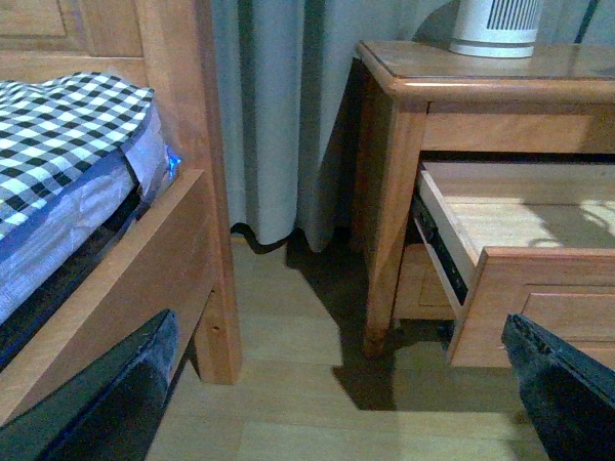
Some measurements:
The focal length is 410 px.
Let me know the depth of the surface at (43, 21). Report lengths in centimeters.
41.9
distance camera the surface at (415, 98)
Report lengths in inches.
18.9
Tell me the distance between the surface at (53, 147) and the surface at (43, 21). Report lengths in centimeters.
22.3
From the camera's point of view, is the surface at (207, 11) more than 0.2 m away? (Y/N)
Y.
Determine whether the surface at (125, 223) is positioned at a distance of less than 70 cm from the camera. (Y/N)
Y.
